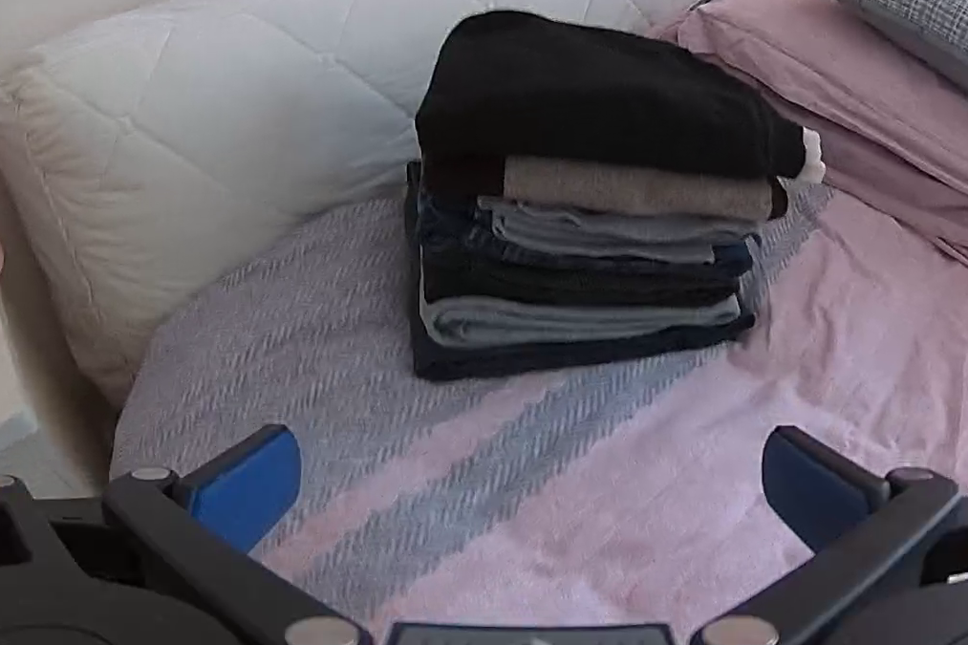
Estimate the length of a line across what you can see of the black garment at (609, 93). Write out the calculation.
Physical size ≈ 26.4 cm
Edges: (431, 82), (766, 103)
Size in pixels = √((766 - 431)² + (103 - 82)²) = 336 px
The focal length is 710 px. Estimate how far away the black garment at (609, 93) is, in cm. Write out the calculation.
Depth = focal length × physical size / size in pixels = 710 × 26.4 / 336 = 55.8 cm
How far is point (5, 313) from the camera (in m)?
0.484
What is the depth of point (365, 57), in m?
0.711
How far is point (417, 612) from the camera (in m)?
0.445
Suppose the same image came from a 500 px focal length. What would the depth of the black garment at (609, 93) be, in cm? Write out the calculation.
Depth = focal length × physical size / size in pixels = 500 × 26.4 / 336 = 39.3 cm
